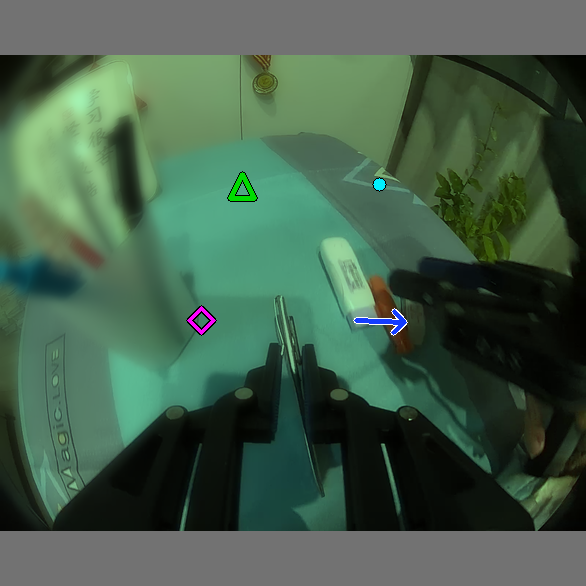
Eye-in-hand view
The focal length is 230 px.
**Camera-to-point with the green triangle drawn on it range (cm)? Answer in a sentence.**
In camera coordinates, the point with the green triangle drawn on it has a depth of 24.5 centimetres.

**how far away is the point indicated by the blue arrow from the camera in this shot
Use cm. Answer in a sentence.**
From the lens, the point indicated by the blue arrow is about 15.5 centimetres away.

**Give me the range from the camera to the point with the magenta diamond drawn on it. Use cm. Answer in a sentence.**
From where the picture was taken, the point with the magenta diamond drawn on it is about 15.2 centimetres away.

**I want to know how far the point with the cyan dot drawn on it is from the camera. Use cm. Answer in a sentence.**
The distance between the camera and the point with the cyan dot drawn on it comes out to 27.8 centimetres.

